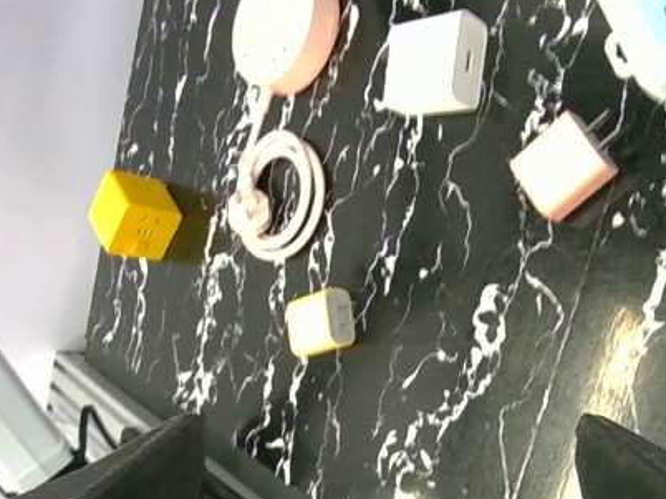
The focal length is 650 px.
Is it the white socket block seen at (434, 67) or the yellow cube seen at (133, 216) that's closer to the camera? Pretty sure it's the white socket block.
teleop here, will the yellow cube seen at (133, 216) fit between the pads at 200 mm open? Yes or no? Yes.
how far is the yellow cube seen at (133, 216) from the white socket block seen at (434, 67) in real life roughly 344 mm
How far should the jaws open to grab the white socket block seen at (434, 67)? Probably around 62 mm.
